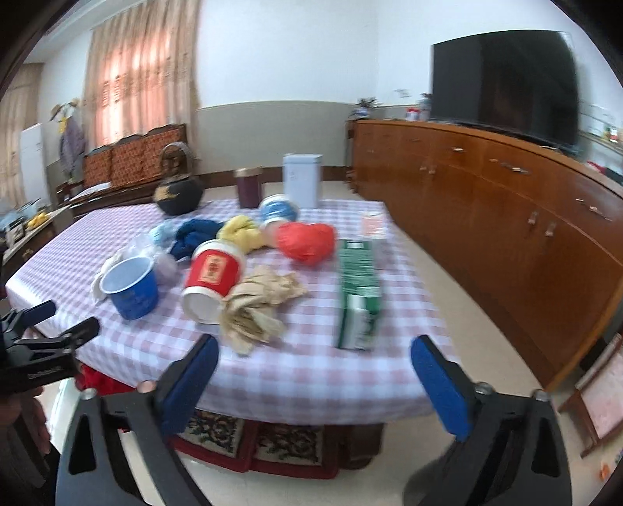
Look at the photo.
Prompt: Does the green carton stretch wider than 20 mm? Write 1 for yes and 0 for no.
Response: 1

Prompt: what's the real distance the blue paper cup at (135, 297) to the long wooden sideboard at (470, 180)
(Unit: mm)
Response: 1221

